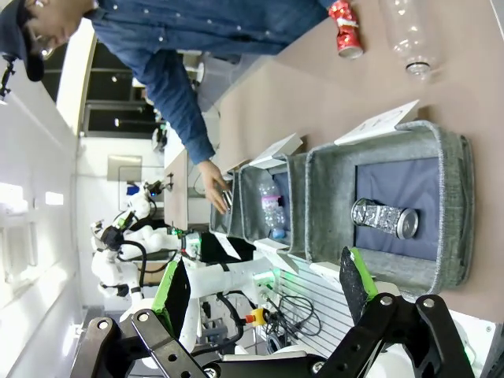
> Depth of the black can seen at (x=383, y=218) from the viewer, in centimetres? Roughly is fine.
About 43 centimetres
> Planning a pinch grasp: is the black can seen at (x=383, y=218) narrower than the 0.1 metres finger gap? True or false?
True
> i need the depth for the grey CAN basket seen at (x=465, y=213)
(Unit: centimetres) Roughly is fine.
About 30 centimetres
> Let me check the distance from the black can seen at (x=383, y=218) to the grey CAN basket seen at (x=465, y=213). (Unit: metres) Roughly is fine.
About 0.14 metres
